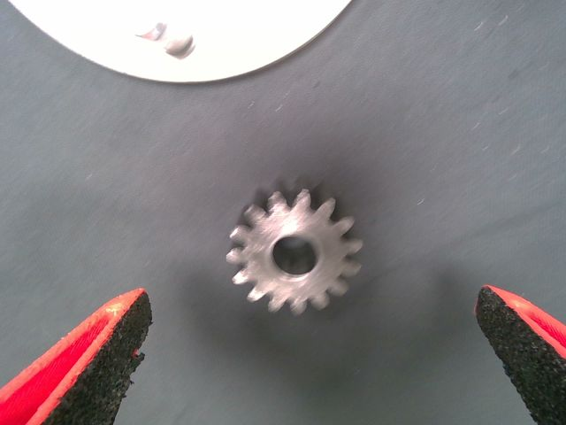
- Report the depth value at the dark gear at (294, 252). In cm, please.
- 12.6 cm
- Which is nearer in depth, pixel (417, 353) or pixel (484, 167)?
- pixel (484, 167)
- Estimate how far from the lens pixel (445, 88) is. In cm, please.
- 11.5 cm
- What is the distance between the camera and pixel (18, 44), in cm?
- 11.2 cm
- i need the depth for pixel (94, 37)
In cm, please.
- 10.7 cm
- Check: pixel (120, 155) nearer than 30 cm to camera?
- yep
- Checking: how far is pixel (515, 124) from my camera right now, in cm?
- 11.8 cm
